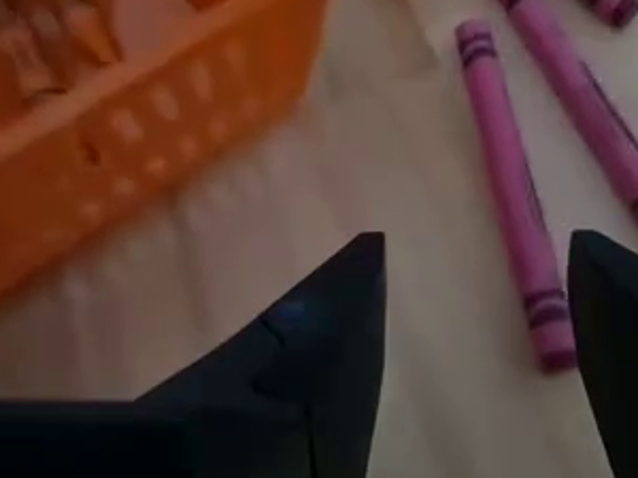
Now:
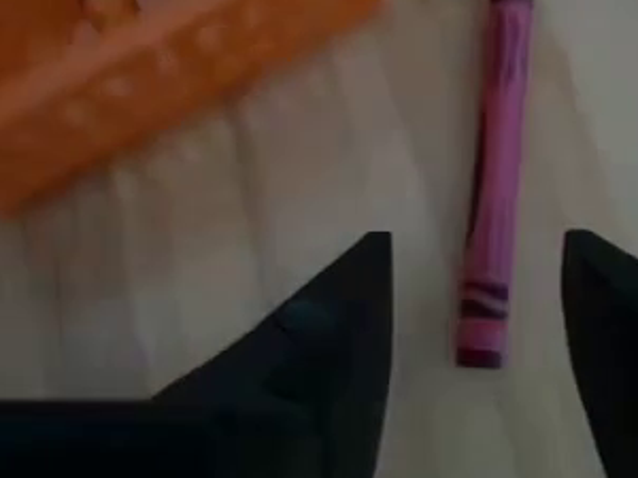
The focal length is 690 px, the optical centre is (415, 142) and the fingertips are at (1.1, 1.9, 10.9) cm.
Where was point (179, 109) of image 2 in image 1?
[125, 208]
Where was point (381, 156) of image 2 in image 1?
[315, 236]
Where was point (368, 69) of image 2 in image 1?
[296, 161]
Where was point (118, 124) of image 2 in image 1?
[62, 218]
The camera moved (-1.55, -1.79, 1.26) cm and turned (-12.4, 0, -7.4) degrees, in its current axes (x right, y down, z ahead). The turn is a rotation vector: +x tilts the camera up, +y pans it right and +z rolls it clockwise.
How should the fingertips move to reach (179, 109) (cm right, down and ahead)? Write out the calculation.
Match in image 1: (125, 208)
Lens distortion: small
Corrected for the turn = (125, 208) rotated by (12.4, 0, 7.4) degrees = (126, 20)
Disparity in y = 20 − 109 = -89 px
Pixels from centre = 20 − 142 = -122 px
Depth = (focal length × move down − pixels from centre × move ahead) / disparity = (690 × (-1.79) − (-122) × 1.26) / (-89) = (-1235.1 − (-153.72)) / (-89) = -1081.38 / (-89) = 12.2 cm
Right of the camera = (x − centre x) × depth / focal length = (179 − 415) × 12.2 / 690 = -4.2 cm
Down from the camera = (y − centre y) × depth / focal length = (109 − 142) × 12.2 / 690 = -0.6 cm
Offset = (right, down, depth) − fingertips = (-4.2, -0.6, 12.2) − (1.1, 1.9, 10.9) = (-5.3, -2.5, 1.3) cm
If I closed now, would that point be between the fingertips? no
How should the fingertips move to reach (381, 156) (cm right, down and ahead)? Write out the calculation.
Match in image 1: (315, 236)
Lens distortion: small
Corrected for the turn = (315, 236) rotated by (12.4, 0, 7.4) degrees = (314, 73)
Disparity in y = 73 − 156 = -83 px
Pixels from centre = 73 − 142 = -69 px
Depth = (focal length × move down − pixels from centre × move ahead) / disparity = (690 × (-1.79) − (-69) × 1.26) / (-83) = (-1235.1 − (-86.94)) / (-83) = -1148.16 / (-83) = 13.8 cm
Right of the camera = (x − centre x) × depth / focal length = (381 − 415) × 13.8 / 690 = -0.7 cm
Down from the camera = (y − centre y) × depth / focal length = (156 − 142) × 13.8 / 690 = 0.3 cm
Offset = (right, down, depth) − fingertips = (-0.7, 0.3, 13.8) − (1.1, 1.9, 10.9) = (-1.8, -1.6, 2.9) cm
If I closed now, would that point be between the fingertips? no
